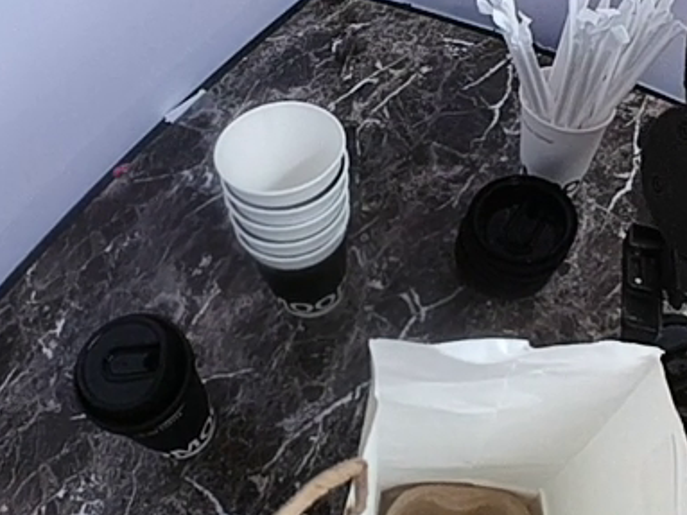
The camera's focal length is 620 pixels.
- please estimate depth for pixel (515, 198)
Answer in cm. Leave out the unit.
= 49.8
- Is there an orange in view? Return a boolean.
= false
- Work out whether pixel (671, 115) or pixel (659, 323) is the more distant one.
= pixel (659, 323)
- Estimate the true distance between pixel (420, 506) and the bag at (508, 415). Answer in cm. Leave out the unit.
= 17.0
